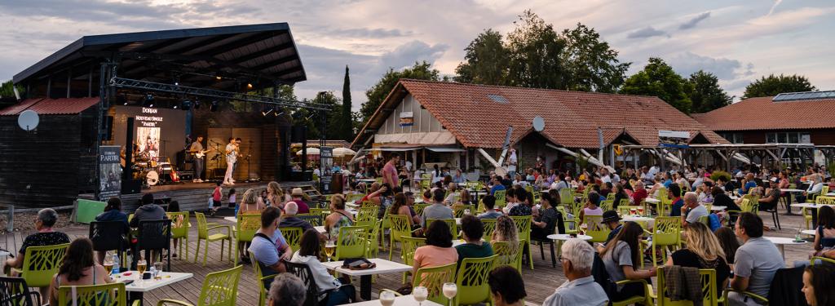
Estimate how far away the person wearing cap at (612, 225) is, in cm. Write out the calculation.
Edges: (607, 210), (611, 239)
Real size ≈ 32.5 cm
Size in the image = √((611 − 607)² + (239 − 210)²) = 29 px
Focal length ≈ 570 px
Distance = focal length × real size / size in the image = 570 × 32.5 / 29 = 638.8 cm
